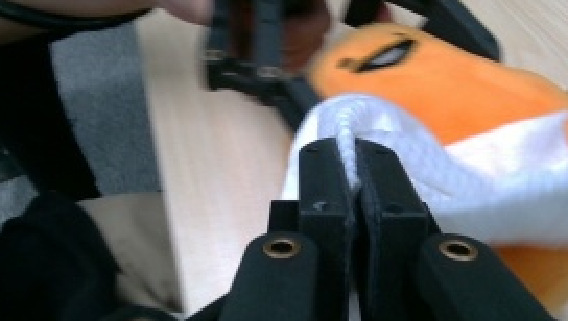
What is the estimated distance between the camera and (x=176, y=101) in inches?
12.90

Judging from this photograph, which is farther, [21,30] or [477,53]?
[21,30]

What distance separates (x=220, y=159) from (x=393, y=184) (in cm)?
21.6

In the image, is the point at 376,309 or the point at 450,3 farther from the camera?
the point at 450,3

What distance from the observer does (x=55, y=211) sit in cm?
37.2

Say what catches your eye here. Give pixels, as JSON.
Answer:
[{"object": "white wet wipe", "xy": [525, 184]}]

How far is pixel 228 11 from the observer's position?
0.602 feet

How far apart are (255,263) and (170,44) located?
1.093 ft

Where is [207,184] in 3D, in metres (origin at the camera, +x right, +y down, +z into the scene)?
(-0.046, 0.014, 0.279)

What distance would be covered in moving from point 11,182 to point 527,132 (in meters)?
1.391

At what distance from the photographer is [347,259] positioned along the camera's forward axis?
0.077 m

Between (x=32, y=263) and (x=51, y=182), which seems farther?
(x=51, y=182)

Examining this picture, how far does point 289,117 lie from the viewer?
173mm

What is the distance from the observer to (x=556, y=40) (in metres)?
0.287

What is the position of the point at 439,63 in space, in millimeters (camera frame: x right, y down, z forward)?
(55, -34, 157)

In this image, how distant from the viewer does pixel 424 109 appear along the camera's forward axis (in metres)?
0.149

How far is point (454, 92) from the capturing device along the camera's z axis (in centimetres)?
14.9

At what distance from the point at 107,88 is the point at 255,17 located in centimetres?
134.4
